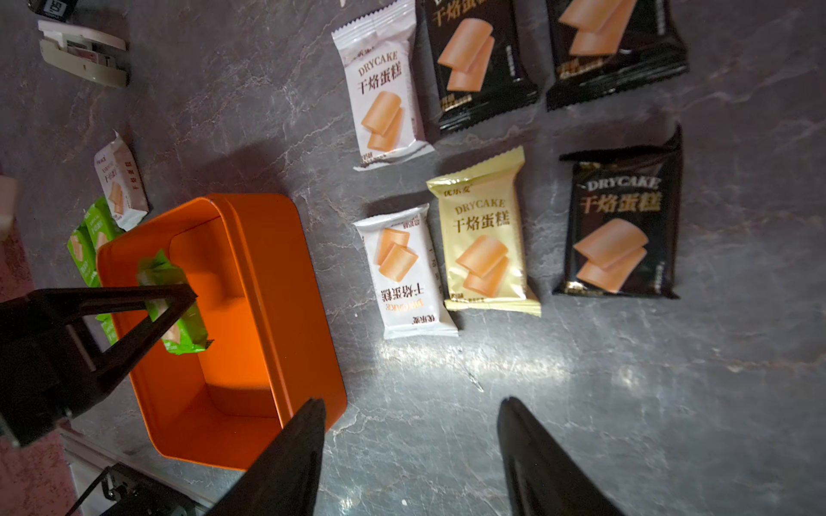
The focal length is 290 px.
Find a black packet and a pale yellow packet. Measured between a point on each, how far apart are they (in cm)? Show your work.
Black packet: pixel (626, 181), depth ≈ 13.1 cm
Pale yellow packet: pixel (474, 194), depth ≈ 16.2 cm
Gap in the image plane ≈ 6.2 cm
Depth gap = 16.2 - 13.1 = 3.1 cm
Total distance = sqrt(gap in the image plane^2 + depth gap^2) = sqrt(6.2^2 + 3.1^2) = 6.9 cm
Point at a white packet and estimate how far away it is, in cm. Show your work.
Pixel: (414, 312)
Edges: (391, 214), (419, 334)
Size in pixels = sqrt((419 - 391)^2 + (334 - 214)^2) = 123 px
Physical size ≈ 7.7 cm
Depth = focal length * physical size / size in pixels = 290 * 7.7 / 123 = 18.2 cm
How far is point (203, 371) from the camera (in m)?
0.32
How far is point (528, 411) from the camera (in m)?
0.08
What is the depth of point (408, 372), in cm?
21.6
